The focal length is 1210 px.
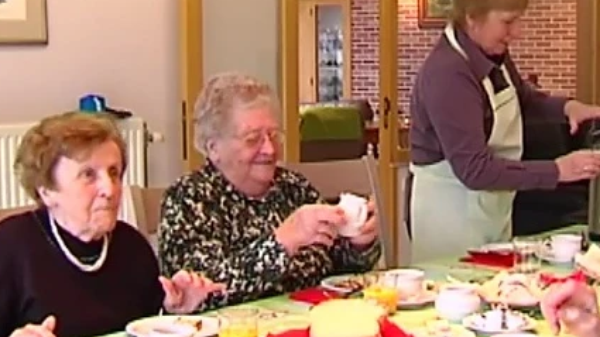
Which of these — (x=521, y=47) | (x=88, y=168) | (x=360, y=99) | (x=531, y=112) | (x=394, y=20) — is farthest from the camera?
(x=360, y=99)

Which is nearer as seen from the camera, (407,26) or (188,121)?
(188,121)

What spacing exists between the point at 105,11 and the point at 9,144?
706mm

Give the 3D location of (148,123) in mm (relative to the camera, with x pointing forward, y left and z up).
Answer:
(4900, 603, 180)

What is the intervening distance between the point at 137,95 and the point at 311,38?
7028 millimetres

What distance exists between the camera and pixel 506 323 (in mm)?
2313

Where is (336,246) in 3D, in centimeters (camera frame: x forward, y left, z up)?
(294, -9, -19)

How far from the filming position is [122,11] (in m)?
4.77

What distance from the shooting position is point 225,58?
5172mm

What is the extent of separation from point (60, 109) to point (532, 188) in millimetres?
1959

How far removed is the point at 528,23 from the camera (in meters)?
8.98

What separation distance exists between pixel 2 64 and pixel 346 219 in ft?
7.04

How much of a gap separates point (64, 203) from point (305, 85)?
31.5 feet

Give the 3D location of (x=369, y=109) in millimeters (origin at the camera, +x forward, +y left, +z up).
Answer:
(10000, -572, 490)

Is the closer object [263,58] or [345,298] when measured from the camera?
[345,298]

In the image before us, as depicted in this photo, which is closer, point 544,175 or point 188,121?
point 544,175

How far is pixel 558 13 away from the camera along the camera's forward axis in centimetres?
889

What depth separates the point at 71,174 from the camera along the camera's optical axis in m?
2.43

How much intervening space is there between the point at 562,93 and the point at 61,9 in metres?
5.02

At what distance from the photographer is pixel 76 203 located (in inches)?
95.9

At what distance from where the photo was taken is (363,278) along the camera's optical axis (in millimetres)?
2760

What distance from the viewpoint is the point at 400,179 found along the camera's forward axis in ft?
21.4

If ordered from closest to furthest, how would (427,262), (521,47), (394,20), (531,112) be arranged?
(427,262) → (531,112) → (394,20) → (521,47)
